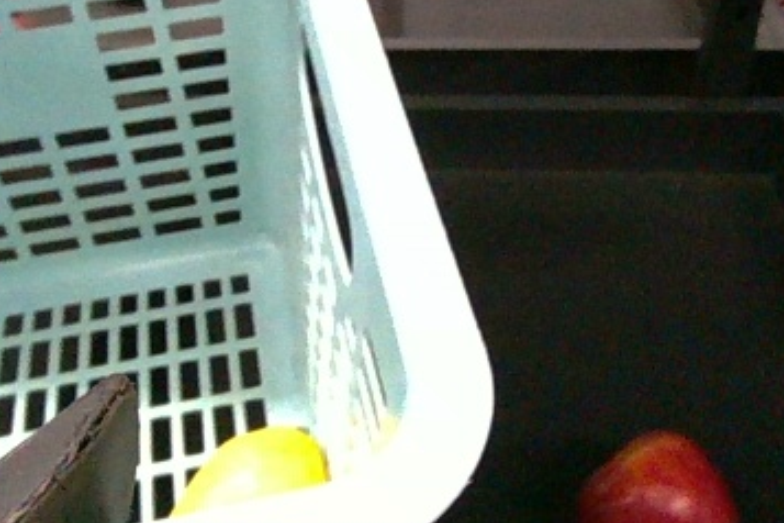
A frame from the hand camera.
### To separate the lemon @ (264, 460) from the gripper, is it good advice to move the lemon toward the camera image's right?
No.

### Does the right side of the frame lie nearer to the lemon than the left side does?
No.

